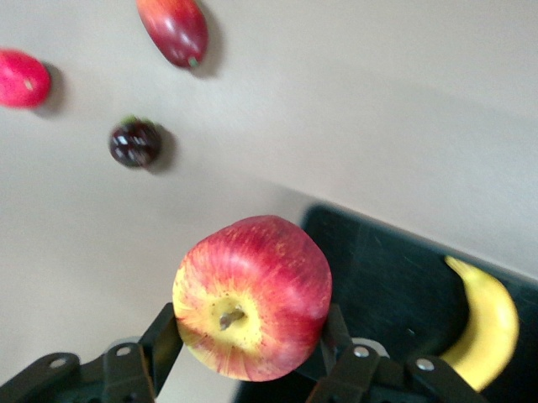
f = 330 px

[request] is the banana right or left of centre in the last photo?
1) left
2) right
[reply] 2)
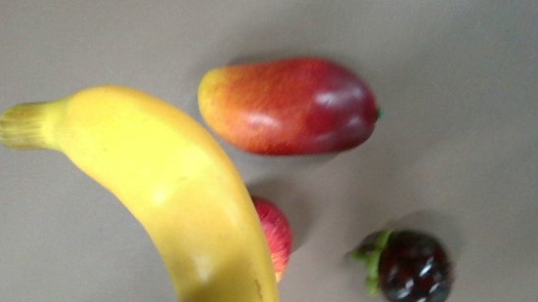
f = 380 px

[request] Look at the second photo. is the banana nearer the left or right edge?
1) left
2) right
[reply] 1)
